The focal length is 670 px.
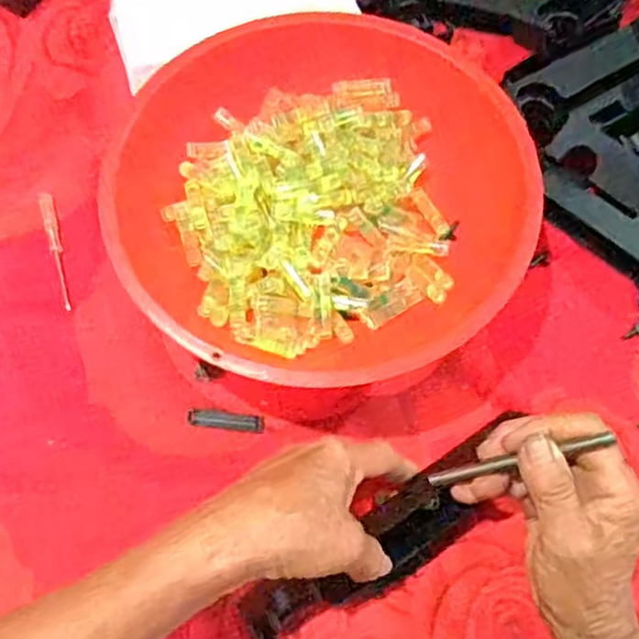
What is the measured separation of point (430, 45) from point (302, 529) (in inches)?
12.27

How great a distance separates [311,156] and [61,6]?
0.836 feet

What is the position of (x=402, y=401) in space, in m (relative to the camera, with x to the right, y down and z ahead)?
(0.053, 0.052, 0.426)

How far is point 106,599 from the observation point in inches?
9.86

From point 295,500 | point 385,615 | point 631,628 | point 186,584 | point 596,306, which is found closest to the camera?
point 186,584

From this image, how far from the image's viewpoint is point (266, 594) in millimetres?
342

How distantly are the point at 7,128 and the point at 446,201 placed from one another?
0.32 m

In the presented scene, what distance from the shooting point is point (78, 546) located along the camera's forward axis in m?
0.38

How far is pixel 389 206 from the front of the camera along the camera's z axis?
0.45 metres

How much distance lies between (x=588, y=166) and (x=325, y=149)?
17.8 centimetres

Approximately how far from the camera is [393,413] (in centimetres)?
42.3

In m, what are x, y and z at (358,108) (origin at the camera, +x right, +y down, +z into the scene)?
(0.027, -0.142, 0.459)

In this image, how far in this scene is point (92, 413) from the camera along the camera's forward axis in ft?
1.33

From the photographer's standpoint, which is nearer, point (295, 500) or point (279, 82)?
point (295, 500)

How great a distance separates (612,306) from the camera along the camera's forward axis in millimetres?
449

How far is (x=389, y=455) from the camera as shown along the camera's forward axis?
0.36 m

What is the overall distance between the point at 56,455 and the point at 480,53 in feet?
1.39

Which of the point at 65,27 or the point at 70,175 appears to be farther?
the point at 65,27

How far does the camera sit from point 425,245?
44.2cm

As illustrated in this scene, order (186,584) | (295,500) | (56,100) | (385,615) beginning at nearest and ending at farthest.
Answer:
(186,584) < (295,500) < (385,615) < (56,100)

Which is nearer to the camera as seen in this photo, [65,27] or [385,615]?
[385,615]

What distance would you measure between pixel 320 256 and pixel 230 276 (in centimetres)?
6.0

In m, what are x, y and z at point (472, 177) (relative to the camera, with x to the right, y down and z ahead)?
(0.098, -0.091, 0.435)
